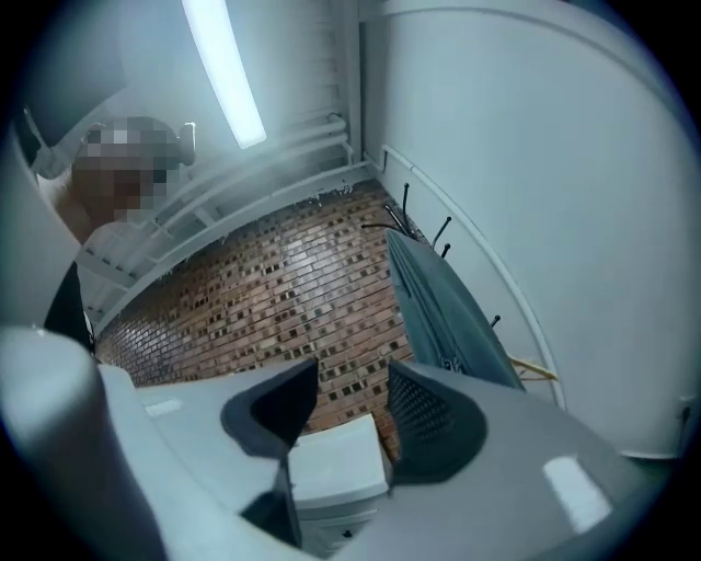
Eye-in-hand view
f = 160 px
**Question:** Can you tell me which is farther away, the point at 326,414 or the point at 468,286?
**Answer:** point at 468,286

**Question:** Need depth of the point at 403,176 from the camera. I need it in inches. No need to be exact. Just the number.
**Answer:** 43

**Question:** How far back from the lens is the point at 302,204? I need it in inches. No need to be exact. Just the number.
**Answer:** 53

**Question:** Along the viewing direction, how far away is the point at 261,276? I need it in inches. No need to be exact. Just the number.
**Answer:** 43

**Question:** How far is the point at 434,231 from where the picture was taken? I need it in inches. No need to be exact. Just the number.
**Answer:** 41

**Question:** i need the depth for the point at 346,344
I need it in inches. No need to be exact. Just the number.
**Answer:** 36

